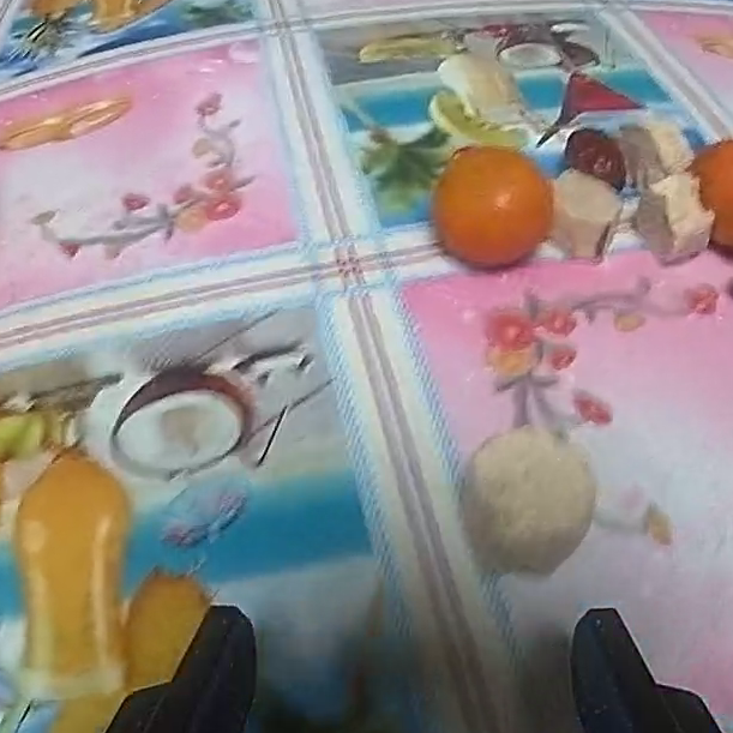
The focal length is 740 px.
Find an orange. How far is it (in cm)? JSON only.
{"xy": [491, 196], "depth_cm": 17.0}
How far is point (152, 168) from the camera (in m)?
0.21
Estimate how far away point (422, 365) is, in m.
0.17
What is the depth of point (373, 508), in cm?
14.8
